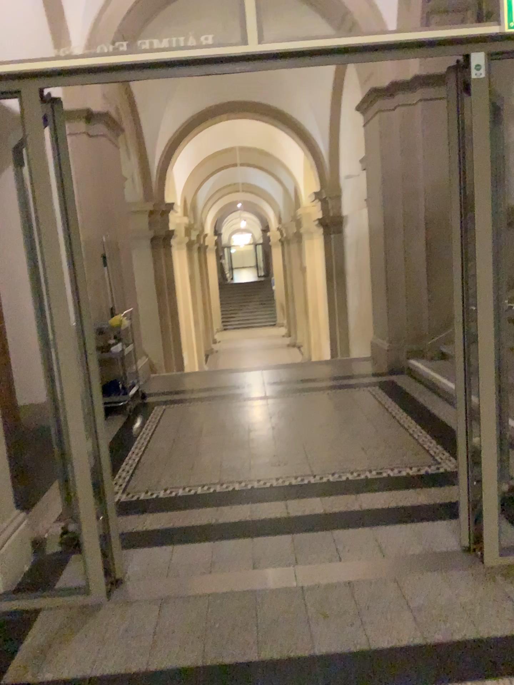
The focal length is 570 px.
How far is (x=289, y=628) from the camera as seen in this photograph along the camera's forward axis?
2.17m

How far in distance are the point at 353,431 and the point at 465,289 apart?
220 centimetres

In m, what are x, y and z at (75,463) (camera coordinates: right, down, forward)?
(-0.77, 0.51, 2.38)

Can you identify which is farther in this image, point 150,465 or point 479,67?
point 150,465

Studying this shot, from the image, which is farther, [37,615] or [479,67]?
[37,615]

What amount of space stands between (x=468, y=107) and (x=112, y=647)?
2.49 meters

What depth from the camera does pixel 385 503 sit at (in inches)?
124

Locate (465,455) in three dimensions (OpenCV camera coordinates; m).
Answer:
(0.95, 0.52, 2.57)

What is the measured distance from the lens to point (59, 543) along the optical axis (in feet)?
9.78

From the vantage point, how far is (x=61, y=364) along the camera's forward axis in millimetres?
2311

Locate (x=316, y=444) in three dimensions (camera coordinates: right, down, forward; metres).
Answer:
(0.43, 0.77, 4.19)

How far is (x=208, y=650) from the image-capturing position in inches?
81.9

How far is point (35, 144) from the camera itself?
216 centimetres

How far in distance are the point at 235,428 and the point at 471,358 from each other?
261 centimetres

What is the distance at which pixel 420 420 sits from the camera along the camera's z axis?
453cm

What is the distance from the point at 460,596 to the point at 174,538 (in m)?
1.42

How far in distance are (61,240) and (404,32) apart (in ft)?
5.04

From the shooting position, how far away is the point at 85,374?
2424mm

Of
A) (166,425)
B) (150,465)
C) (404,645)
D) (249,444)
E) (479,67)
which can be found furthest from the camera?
(166,425)

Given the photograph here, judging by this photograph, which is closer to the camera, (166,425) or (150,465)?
(150,465)

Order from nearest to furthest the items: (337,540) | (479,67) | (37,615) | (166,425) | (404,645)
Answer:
(404,645) → (479,67) → (37,615) → (337,540) → (166,425)

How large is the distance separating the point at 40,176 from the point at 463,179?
5.51 ft

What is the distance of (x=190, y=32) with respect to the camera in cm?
221
